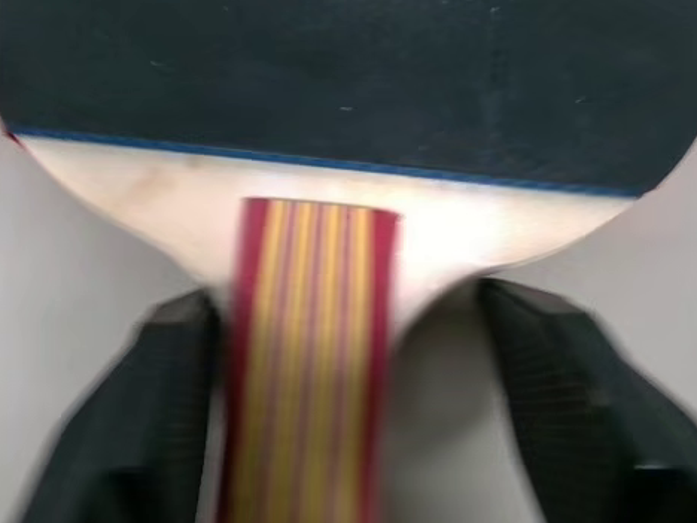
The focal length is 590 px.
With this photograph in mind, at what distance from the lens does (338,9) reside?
0.329 feet

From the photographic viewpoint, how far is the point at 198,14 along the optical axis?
0.320 feet

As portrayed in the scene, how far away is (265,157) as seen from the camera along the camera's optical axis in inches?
3.87

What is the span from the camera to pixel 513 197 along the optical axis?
10.1 centimetres

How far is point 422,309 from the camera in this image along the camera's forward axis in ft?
0.311

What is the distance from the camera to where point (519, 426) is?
9.1 cm

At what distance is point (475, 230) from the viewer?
9.7 cm

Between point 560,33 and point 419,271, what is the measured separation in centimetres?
4.9

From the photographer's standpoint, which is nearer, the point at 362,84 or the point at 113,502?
the point at 113,502

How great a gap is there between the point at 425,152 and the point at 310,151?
19 millimetres

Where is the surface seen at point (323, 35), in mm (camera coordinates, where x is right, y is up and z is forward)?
(-4, 39, 100)

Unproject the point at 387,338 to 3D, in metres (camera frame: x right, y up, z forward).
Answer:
(0.006, -0.012, 0.092)

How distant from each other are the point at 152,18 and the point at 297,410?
6.9 cm

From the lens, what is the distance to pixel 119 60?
0.096 m

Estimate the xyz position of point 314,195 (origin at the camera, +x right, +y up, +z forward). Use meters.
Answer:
(-0.006, 0.011, 0.097)

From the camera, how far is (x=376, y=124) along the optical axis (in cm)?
10.1

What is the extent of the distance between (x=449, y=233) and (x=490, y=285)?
0.038ft

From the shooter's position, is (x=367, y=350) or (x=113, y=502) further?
(x=367, y=350)

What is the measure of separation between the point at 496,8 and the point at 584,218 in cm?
4.0
